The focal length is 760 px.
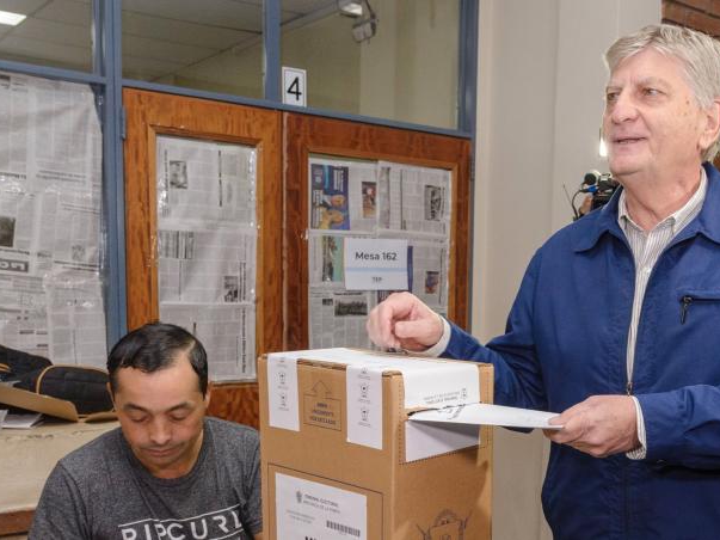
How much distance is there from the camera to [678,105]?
1195mm

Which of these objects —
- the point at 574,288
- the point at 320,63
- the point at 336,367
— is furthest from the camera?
the point at 320,63

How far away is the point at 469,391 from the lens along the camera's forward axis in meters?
1.05

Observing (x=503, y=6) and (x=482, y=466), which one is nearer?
(x=482, y=466)

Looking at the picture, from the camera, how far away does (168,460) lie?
155 cm

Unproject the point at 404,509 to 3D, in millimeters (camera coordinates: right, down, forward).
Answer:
(56, 303, 958)

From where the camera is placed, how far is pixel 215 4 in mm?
3134

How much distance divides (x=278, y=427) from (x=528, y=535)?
2.50 meters

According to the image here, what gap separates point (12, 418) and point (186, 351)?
563 millimetres

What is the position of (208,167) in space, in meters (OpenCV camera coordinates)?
(-0.56, -0.38, 2.80)

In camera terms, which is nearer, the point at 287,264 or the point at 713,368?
the point at 713,368

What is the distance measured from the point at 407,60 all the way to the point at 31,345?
208cm

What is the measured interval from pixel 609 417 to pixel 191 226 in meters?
2.06

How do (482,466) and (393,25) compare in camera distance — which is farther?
(393,25)

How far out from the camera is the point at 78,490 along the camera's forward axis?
148 centimetres

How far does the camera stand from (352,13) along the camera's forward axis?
3.45 metres

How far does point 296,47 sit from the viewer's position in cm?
311

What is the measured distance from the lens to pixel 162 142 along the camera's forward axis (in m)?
2.71

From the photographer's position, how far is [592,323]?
125 cm

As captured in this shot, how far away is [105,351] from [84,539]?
1239 millimetres

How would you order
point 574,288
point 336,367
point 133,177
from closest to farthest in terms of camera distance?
point 336,367 → point 574,288 → point 133,177

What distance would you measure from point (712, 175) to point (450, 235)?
7.32 feet

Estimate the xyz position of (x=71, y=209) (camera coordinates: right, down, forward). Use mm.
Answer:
(-984, -205, 2564)
